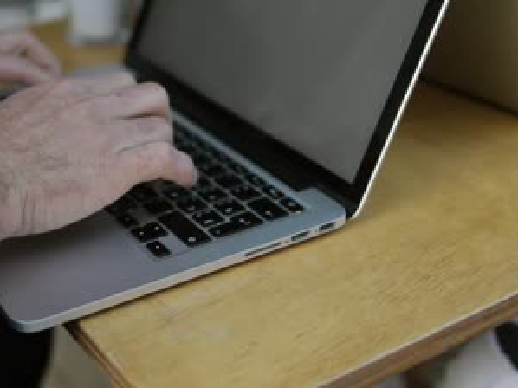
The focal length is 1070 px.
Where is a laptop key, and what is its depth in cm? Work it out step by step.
Location: (184, 229)
Endpoints: (163, 215), (208, 241)
Size in the image = √((208 - 163)² + (241 - 215)²) = 52 px
Physical size ≈ 2.9 cm
Depth = focal length · physical size / size in the image = 1070 · 2.9 / 52 = 59.7 cm
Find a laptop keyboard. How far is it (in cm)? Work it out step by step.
Location: (201, 203)
Endpoints: (115, 217), (293, 198)
Size in the image = √((293 - 115)² + (217 - 198)²) = 179 px
Physical size ≈ 10.6 cm
Depth = focal length · physical size / size in the image = 1070 · 10.6 / 179 = 63.4 cm
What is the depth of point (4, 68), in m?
0.76
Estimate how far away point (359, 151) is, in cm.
62.6
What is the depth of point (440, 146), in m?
0.73
